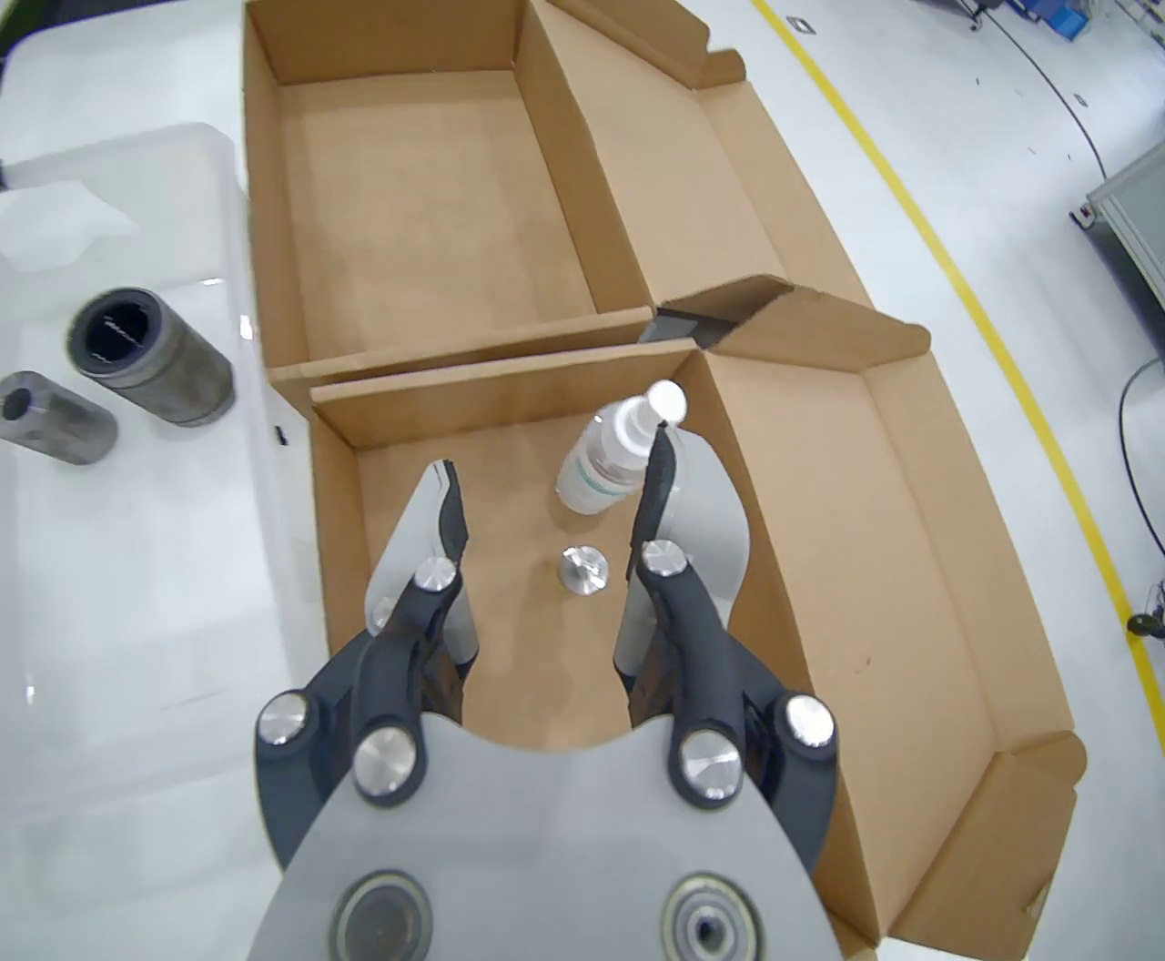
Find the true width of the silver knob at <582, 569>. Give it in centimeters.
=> Probably around 2.6 cm.
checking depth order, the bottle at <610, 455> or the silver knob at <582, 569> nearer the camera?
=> I'd say the bottle.
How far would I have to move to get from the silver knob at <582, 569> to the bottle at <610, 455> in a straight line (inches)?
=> Just about 2.7 in.
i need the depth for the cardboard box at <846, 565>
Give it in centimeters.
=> The depth is 25.4 cm.
